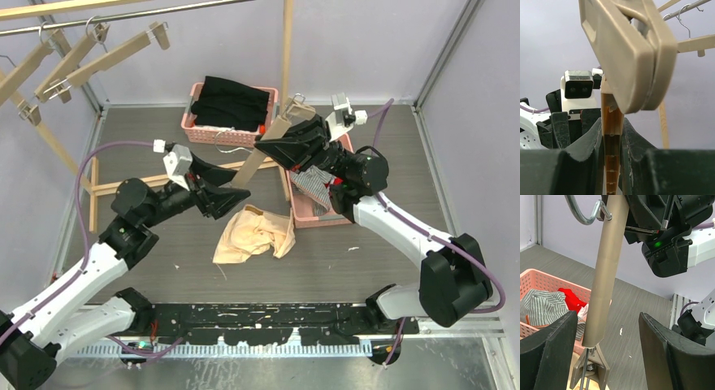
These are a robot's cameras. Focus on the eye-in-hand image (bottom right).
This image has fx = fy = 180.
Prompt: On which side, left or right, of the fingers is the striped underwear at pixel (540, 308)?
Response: Left

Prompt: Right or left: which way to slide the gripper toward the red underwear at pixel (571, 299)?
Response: Left

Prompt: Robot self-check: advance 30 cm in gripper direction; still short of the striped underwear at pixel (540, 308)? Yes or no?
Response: No

